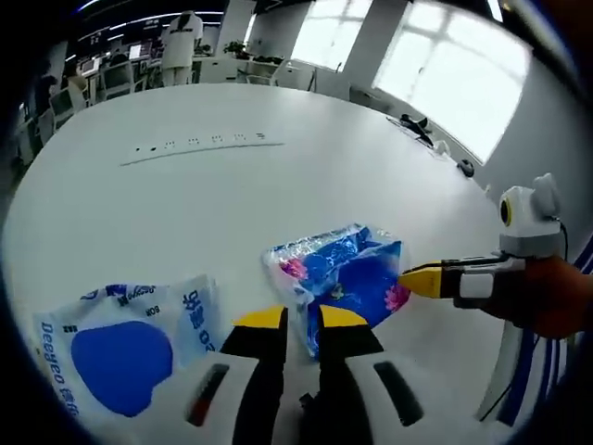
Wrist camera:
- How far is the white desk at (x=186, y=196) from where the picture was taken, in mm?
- 194 millimeters.
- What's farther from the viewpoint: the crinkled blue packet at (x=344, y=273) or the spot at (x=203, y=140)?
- The spot at (x=203, y=140).
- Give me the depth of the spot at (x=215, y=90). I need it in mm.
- 521 millimeters.
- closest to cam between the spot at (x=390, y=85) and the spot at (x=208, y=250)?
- The spot at (x=208, y=250).
